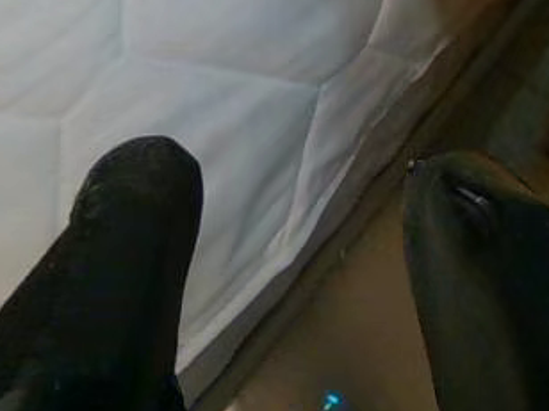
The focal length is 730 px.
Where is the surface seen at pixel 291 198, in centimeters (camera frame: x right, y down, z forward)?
(0.8, -0.3, 33.3)

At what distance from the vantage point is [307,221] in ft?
1.136

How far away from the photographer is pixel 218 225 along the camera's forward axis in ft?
1.015

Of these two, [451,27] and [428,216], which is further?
[451,27]

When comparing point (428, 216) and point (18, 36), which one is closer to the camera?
point (428, 216)

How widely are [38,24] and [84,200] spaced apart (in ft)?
0.676

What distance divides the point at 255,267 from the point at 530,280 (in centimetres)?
26.5

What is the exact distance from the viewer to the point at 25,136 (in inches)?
10.31

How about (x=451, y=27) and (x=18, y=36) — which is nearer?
(x=18, y=36)

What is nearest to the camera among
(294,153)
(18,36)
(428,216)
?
(428,216)

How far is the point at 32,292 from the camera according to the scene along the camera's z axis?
0.071 meters

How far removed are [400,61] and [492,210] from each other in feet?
0.944

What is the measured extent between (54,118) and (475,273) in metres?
0.216

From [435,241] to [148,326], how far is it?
3.9 centimetres

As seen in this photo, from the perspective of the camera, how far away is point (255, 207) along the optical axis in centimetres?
32.0

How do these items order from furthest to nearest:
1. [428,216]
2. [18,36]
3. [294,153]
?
[294,153] > [18,36] > [428,216]

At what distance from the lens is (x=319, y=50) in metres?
0.313

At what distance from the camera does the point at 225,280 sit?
32.4 cm

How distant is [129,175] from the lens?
88 mm

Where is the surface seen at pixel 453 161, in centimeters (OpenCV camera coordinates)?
(2.3, -0.6, 9.3)

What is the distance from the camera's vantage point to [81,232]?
78mm

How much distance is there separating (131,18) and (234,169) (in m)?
0.075

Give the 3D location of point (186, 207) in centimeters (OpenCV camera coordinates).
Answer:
(-1.1, 0.0, 9.2)
